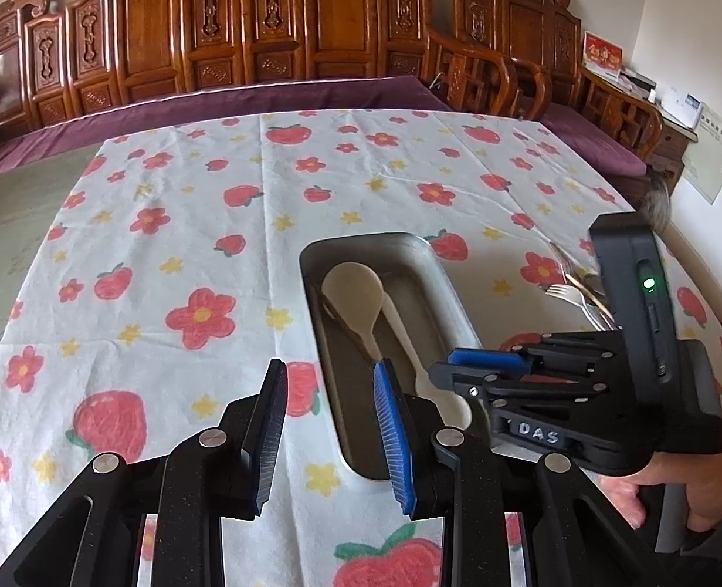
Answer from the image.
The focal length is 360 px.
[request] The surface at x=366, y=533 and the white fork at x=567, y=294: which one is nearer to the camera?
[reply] The surface at x=366, y=533.
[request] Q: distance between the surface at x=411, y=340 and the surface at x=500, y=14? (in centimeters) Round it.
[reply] Roughly 150 centimeters.
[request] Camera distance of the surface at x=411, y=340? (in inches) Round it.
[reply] Roughly 13 inches.
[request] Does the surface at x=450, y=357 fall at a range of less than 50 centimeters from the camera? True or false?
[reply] True.
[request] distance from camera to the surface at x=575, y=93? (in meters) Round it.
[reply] Roughly 1.30 meters.
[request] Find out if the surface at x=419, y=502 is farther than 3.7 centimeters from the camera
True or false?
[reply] True.
